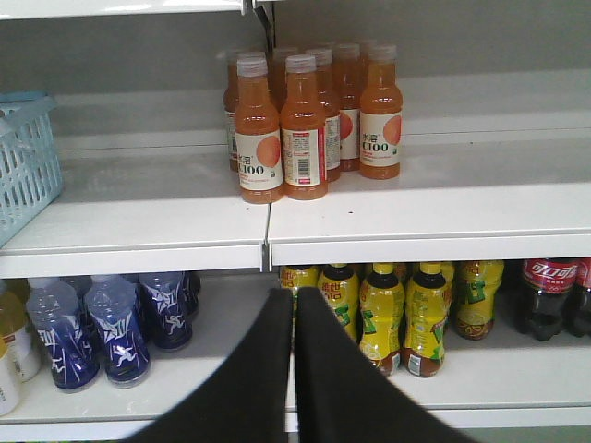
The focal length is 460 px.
How much deeper does the spot at pixel 186,161 sit in the image than the spot at pixel 118,329?
[A] 127 mm
[B] 220 mm
Answer: A
How much deeper does the spot at pixel 534,161 sit in the image than the spot at pixel 512,205?
[A] 271 mm
[B] 34 mm
[C] 136 mm
[D] 68 mm
Answer: C
Estimate depth: the spot at pixel 182,163.
[A] 819 mm
[B] 1779 mm
Answer: A
Find the real distance, not the image one, between the spot at pixel 165,42 and the spot at pixel 182,163.
[A] 717 mm
[B] 387 mm
[C] 209 mm
[D] 1329 mm
Answer: C
Estimate the camera's range to the spot at pixel 478,172.
[A] 722 mm
[B] 370 mm
Answer: A
Report the point-to-point distance between the spot at pixel 534,161 and the spot at pixel 512,205.
[A] 800 mm
[B] 383 mm
[C] 183 mm
[D] 1670 mm
Answer: C
From this vantage point, how far off is the spot at pixel 165,42?
[A] 793 mm
[B] 1200 mm
Answer: A
